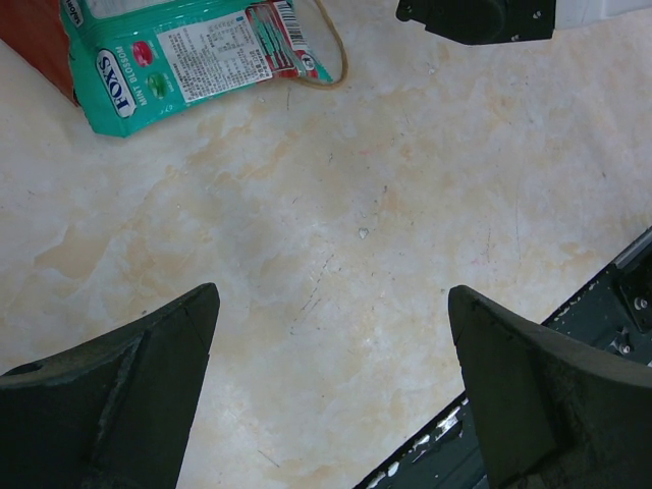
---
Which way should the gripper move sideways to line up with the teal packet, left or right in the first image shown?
left
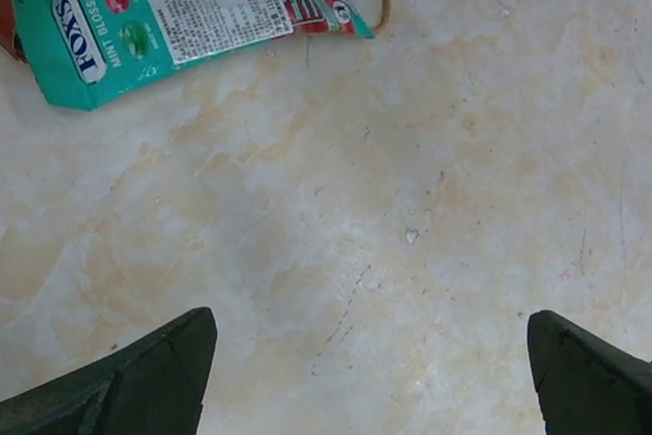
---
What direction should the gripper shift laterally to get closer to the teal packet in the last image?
left
